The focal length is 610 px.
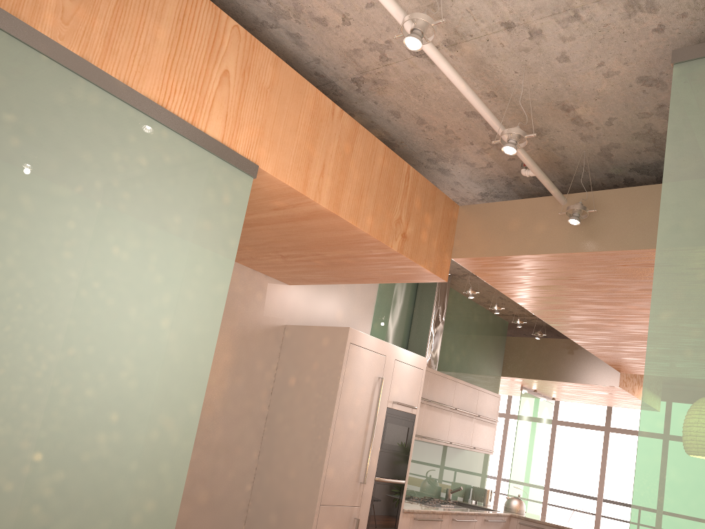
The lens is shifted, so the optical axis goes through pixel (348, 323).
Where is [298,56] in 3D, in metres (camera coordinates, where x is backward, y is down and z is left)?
(-3.31, -1.45, 0.27)

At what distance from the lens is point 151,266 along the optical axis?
2.48 meters

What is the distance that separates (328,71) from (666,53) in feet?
5.56

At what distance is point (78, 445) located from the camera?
227 cm

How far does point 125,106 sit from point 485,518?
5.75 meters

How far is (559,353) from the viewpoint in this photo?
803 cm

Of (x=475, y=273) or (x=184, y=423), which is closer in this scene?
(x=184, y=423)

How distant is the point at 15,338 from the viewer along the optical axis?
2.09 m

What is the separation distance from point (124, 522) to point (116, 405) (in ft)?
1.55

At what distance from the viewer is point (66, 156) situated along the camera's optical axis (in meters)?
2.21

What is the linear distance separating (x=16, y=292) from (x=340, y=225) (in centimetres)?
186

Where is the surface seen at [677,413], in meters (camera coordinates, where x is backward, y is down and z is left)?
(-2.24, 0.33, -1.21)

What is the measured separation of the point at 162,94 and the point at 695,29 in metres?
2.27

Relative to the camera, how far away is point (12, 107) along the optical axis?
2.06 m

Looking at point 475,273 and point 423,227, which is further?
point 475,273

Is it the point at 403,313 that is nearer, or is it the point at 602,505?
the point at 403,313

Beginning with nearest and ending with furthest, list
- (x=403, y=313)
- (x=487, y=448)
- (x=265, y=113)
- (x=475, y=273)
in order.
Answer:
(x=265, y=113), (x=475, y=273), (x=403, y=313), (x=487, y=448)

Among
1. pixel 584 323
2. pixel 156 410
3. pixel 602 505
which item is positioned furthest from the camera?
pixel 602 505

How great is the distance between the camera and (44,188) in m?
2.15

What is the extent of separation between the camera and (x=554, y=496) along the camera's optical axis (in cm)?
1190

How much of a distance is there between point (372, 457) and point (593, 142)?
9.58 feet

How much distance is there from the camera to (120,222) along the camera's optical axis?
2.37 m

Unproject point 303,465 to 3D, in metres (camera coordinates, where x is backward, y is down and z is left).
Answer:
(-4.74, 1.11, 0.35)
